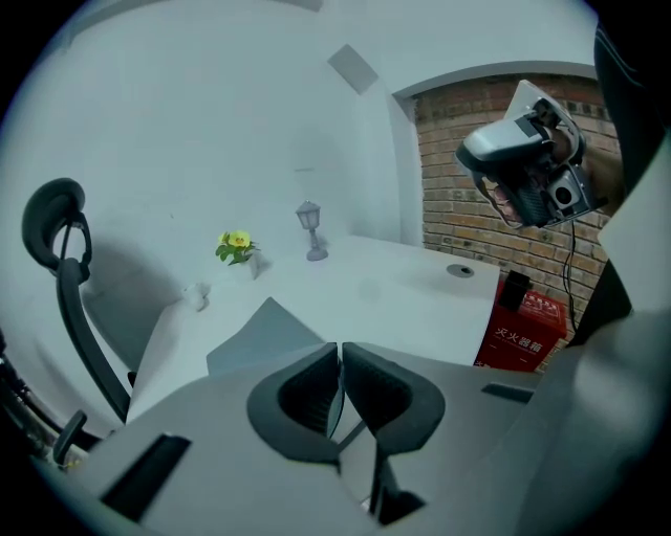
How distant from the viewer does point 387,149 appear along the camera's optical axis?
58.8 cm

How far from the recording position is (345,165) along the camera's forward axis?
2.025 feet

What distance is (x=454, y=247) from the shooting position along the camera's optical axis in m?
0.69

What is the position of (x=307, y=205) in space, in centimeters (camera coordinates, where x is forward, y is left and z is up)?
(44.3, 8.3, 17.9)

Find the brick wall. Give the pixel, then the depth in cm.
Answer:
(446, 188), 62.3 cm

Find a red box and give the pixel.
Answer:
[524,325]

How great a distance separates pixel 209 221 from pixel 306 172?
376 mm

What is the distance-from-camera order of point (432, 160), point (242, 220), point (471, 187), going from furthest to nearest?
point (432, 160)
point (471, 187)
point (242, 220)

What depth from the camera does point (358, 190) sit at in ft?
2.26

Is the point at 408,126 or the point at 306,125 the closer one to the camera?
the point at 306,125

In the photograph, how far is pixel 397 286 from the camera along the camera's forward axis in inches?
12.46

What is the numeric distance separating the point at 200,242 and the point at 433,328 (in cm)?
61.0

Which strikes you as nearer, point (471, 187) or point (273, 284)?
point (273, 284)

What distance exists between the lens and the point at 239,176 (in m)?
0.41

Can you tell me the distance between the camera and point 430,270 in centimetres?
34.8

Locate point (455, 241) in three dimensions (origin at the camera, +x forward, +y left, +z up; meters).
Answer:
(0.679, -0.600, 0.127)

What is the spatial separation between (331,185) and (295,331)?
57.5 cm

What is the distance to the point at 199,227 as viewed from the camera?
38.1 cm

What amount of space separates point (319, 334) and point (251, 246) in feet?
1.02
